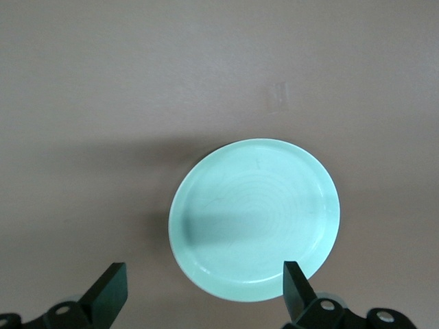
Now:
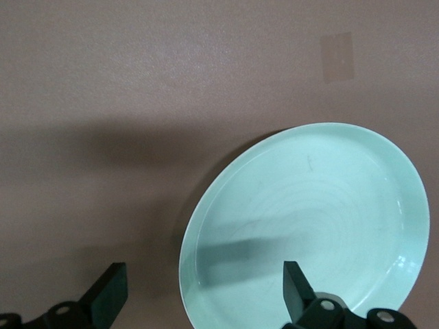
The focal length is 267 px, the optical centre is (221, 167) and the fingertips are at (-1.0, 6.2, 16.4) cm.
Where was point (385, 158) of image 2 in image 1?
[308, 164]
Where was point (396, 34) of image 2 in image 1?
[316, 84]
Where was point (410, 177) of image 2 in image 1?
[325, 177]
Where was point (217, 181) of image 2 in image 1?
[194, 171]
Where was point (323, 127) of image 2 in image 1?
[266, 141]
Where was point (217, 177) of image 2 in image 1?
[193, 168]
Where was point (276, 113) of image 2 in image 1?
[235, 130]
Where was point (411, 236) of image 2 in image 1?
[329, 218]
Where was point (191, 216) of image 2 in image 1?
[176, 193]
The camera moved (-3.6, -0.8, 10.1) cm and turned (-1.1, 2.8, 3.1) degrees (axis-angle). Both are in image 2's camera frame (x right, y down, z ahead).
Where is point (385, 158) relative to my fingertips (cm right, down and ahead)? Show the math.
Same point in image 1: (308, 164)
Lens distortion: small
Corrected for the turn = (308, 164) rotated by (1.1, -2.8, -3.1) degrees = (293, 155)
Disparity in x = 293 - 385 = -92 px
Pixels from centre = 293 - 221 = 72 px
Depth = (focal length * move right - pixels from centre * move ahead) / disparity = (267 * (-3.6) - 72 * 10.1) / (-92) = (-961.2 - 727.2) / (-92) = -1688.4 / (-92) = 18.4 cm
Right of the camera ≈ 11.5 cm
Down from the camera ≈ -0.6 cm
From the fingertips = (right, down, depth) - fingertips = (11.5, -0.6, 18.4) - (-1.0, 6.2, 16.4) = (12.5, -6.8, 2.0) cm
Would closing now pinch that exact spot? no
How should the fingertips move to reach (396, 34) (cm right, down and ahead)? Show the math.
Same point in image 1: (316, 84)
Lens distortion: small
Corrected for the turn = (316, 84) rotated by (1.1, -2.8, -3.1) degrees = (297, 75)
Disparity in x = 297 - 396 = -99 px
Pixels from centre = 297 - 221 = 76 px
Depth = (focal length * move right - pixels from centre * move ahead) / disparity = (267 * (-3.6) - 76 * 10.1) / (-99) = (-961.2 - 767.6) / (-99) = -1728.8 / (-99) = 17.5 cm
Right of the camera ≈ 11.6 cm
Down from the camera ≈ -8.8 cm
From the fingertips = (right, down, depth) - fingertips = (11.6, -8.8, 17.5) - (-1.0, 6.2, 16.4) = (12.6, -15.0, 1.1) cm
Would closing now pinch that exact spot? no
